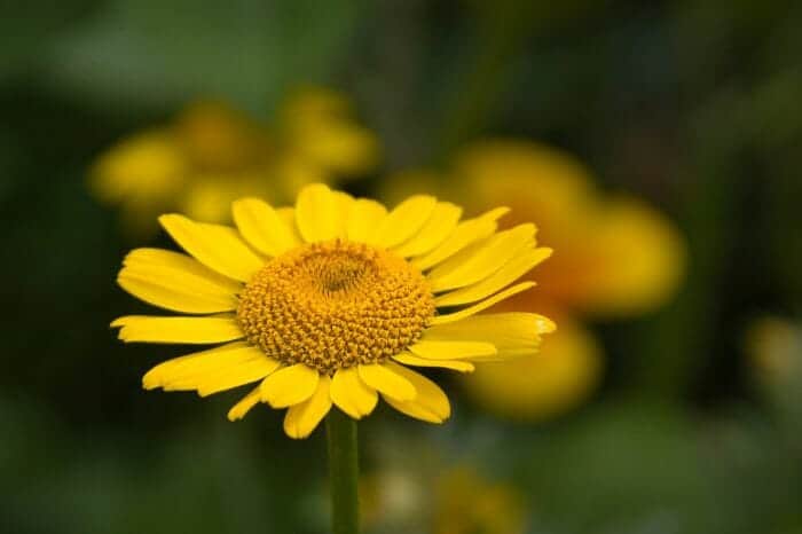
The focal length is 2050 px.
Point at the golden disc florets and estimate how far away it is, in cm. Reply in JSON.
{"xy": [336, 306], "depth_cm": 17.5}
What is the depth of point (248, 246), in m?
0.18
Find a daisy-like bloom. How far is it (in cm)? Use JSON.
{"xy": [332, 301], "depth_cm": 17.6}
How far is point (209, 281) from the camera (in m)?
0.18
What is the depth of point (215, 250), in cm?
18.1
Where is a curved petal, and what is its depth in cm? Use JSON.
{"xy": [206, 367], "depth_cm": 16.4}
